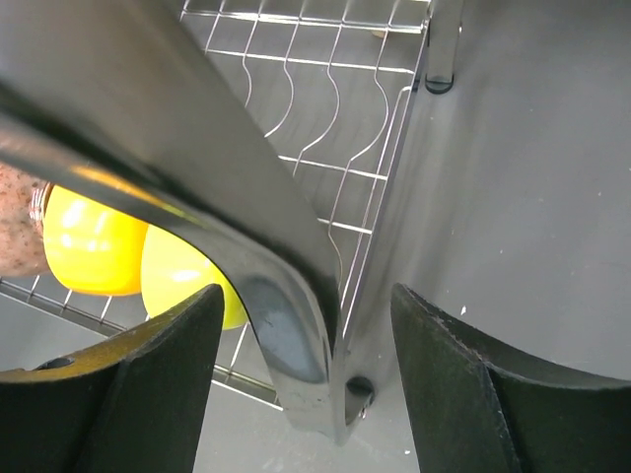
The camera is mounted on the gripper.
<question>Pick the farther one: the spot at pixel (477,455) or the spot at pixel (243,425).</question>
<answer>the spot at pixel (243,425)</answer>
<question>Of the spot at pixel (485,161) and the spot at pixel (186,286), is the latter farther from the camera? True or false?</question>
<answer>false</answer>
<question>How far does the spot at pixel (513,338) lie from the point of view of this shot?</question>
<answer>10.5 inches</answer>
